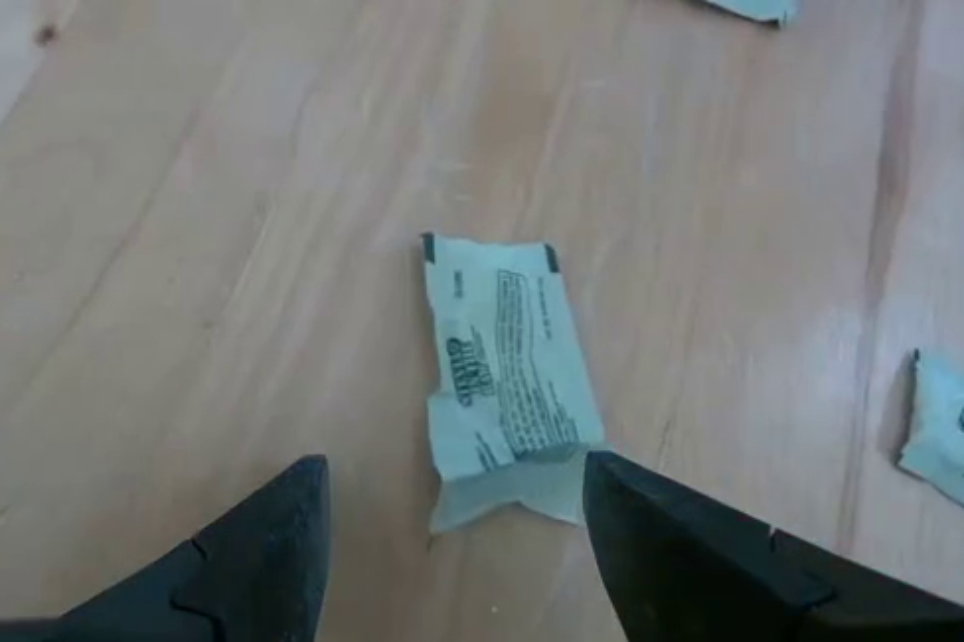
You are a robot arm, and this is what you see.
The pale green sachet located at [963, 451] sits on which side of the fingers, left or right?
right
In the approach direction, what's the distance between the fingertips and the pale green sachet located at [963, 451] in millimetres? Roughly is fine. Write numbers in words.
forty-three millimetres
